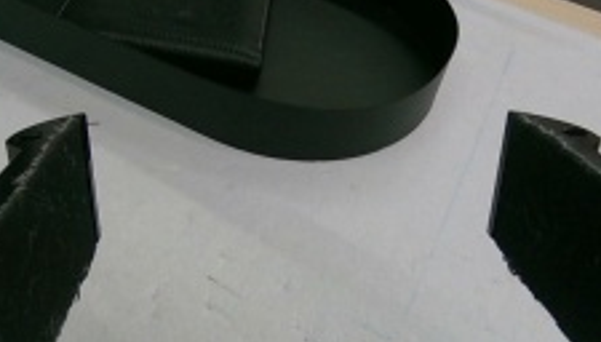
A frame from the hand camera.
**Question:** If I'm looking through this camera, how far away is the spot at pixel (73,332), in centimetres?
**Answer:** Around 17.4 centimetres

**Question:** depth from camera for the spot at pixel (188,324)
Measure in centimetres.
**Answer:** Around 18.3 centimetres

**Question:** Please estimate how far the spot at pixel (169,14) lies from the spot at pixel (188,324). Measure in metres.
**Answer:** Around 0.153 metres

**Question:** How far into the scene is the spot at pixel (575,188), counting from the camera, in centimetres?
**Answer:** Around 9.4 centimetres

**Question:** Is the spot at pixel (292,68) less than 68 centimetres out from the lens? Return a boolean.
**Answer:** True

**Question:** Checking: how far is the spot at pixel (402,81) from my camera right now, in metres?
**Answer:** Around 0.292 metres

